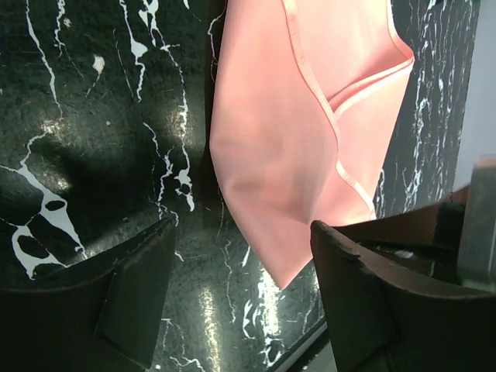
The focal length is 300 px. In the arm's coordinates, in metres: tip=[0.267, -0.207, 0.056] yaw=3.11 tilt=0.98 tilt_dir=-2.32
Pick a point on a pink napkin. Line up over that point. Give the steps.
Pink napkin: at (269, 124)
Going straight down, the gripper lands at: (189, 208)
Offset right in the image: about 0.047 m
Offset up in the image: about 0.052 m
Image right, in the arm's axes = (cos(yaw), sin(yaw)) = (cos(3.11), sin(3.11)) = (-1.000, 0.032)
Image up, in the arm's axes = (-sin(yaw), cos(yaw)) = (-0.032, -1.000)
Move = offset right * image right + offset up * image up = 0.047 * (-1.000, 0.032) + 0.052 * (-0.032, -1.000) = (-0.049, -0.050) m
Target = tip + move = (0.267, -0.207) + (-0.049, -0.050) = (0.218, -0.257) m
Distance to move = sqrt((-0.049)^2 + (-0.050)^2) = 0.070 m
Lined up before the move (within 0.02 m)? 0.070 >= 0.02, so no
